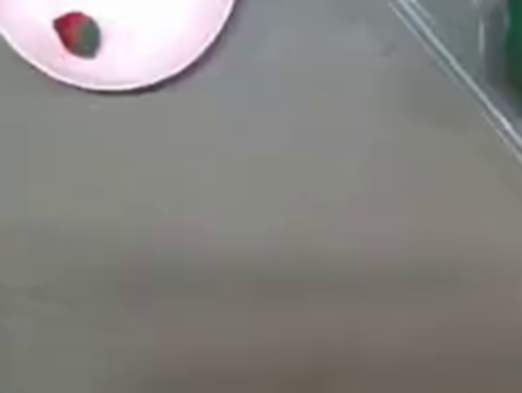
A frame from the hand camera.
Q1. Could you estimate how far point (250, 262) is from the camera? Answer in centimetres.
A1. I'd say 63.1 cm.

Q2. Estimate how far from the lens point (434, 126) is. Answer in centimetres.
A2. Depth: 62.2 cm.

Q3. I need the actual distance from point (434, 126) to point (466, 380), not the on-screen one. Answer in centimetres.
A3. ~22.0 cm

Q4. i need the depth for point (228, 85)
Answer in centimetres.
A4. I'd say 61.5 cm.

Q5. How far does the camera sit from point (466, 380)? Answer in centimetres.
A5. It's about 64.7 cm away.

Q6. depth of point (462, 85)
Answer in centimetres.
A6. Around 61.9 cm.

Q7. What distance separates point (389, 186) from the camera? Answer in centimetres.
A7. I'd estimate 62.6 cm.

